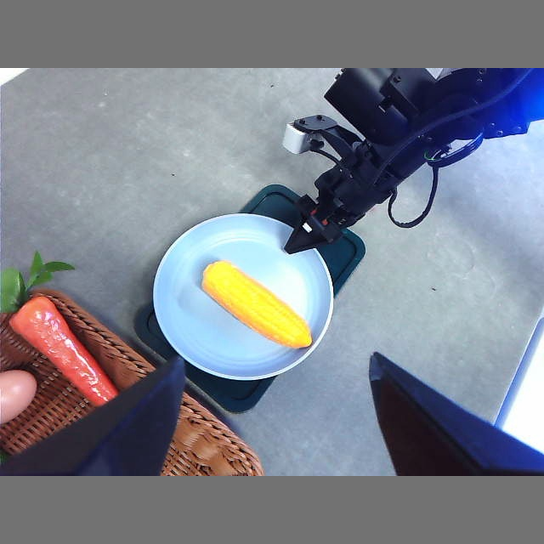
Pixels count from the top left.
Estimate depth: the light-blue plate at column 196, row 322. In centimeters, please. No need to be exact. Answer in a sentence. The light-blue plate at column 196, row 322 appears at a camera distance of 44 centimetres.
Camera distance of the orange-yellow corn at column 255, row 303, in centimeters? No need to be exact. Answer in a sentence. The estimated depth of the orange-yellow corn at column 255, row 303 from the camera is 41 centimetres.
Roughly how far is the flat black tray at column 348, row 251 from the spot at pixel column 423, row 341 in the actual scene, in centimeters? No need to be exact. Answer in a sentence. The direct distance between the flat black tray at column 348, row 251 and the spot at pixel column 423, row 341 works out to 14 centimetres.
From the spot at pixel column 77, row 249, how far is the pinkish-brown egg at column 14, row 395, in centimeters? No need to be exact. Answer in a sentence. As the crow flies, the spot at pixel column 77, row 249 to the pinkish-brown egg at column 14, row 395 is 18 centimetres.
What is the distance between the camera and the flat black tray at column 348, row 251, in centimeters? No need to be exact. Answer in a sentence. The flat black tray at column 348, row 251 lies at roughly 50 centimetres from the camera.
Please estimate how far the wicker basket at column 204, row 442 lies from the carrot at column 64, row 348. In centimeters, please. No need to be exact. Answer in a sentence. The distance from the wicker basket at column 204, row 442 to the carrot at column 64, row 348 is 16 centimetres.
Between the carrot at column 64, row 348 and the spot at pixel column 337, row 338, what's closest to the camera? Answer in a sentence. Out of the carrot at column 64, row 348 and the spot at pixel column 337, row 338, closest to the camera is the carrot at column 64, row 348.
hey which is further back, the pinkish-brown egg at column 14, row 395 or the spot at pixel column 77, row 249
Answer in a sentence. Depth comparison of the pinkish-brown egg at column 14, row 395 and the spot at pixel column 77, row 249: the farther is the spot at pixel column 77, row 249.
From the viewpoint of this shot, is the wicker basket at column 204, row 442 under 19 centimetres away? Nope.
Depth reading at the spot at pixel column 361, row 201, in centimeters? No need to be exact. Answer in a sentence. Looking through the camera, the spot at pixel column 361, row 201 is about 39 centimetres away.
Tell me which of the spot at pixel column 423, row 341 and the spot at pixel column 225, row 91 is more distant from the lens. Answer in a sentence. In terms of distance to the camera, between the spot at pixel column 423, row 341 and the spot at pixel column 225, row 91 the larger belongs to the spot at pixel column 225, row 91.
